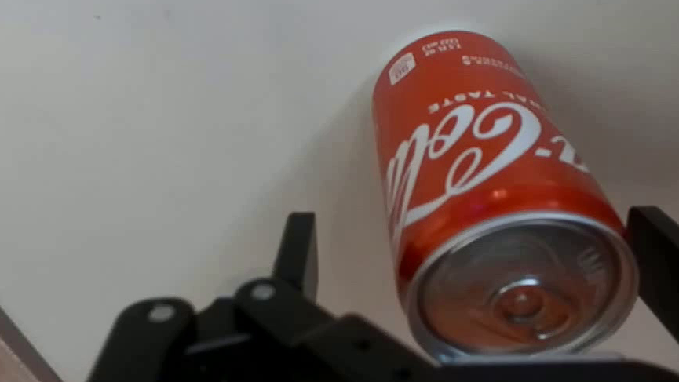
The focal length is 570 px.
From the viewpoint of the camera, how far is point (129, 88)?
21.2 centimetres

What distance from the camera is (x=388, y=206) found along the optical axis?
16.5 centimetres

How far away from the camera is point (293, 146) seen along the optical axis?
0.230m

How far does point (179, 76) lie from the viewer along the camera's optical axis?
210 millimetres

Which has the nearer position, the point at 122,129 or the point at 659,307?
the point at 659,307

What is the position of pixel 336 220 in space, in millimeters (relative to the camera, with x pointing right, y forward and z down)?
(-1, 255, 13)

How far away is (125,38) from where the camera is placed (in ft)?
0.657

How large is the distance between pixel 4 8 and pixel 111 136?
0.056 metres

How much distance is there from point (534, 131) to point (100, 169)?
0.171m

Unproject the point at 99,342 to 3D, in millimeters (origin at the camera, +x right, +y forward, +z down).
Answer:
(-122, 300, 77)

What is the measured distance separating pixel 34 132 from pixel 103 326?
0.114 meters

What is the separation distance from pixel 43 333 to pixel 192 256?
95 mm

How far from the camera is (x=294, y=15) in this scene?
0.197m

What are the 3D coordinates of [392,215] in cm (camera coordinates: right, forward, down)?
(1.5, 15.8, 0.7)

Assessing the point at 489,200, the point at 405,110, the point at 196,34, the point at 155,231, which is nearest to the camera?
the point at 489,200

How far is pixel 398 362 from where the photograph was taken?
86mm

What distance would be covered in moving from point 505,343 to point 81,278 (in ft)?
0.668

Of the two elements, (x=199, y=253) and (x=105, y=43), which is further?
(x=199, y=253)

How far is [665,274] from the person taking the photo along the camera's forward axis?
0.138 meters

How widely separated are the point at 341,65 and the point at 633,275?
0.122 m

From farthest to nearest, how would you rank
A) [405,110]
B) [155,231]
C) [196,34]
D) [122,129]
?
[155,231] > [122,129] > [196,34] > [405,110]

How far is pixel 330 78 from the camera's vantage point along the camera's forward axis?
212mm

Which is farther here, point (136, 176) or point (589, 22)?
point (136, 176)
